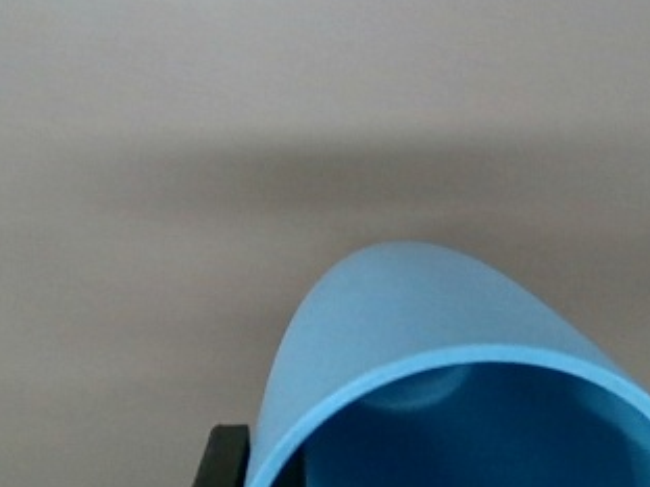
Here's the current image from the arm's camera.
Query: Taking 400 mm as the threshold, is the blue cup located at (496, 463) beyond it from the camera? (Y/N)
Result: N
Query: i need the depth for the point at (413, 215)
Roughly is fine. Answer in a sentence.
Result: The camera is 353 mm from the point at (413, 215).
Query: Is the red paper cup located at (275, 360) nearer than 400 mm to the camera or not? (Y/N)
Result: This photo doesn't show any red paper cup.
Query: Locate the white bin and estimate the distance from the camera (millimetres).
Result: I can't answer that: there isn't a white bin in the photo.
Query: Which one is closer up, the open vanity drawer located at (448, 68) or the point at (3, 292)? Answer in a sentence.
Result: I can't spot any open vanity drawer.
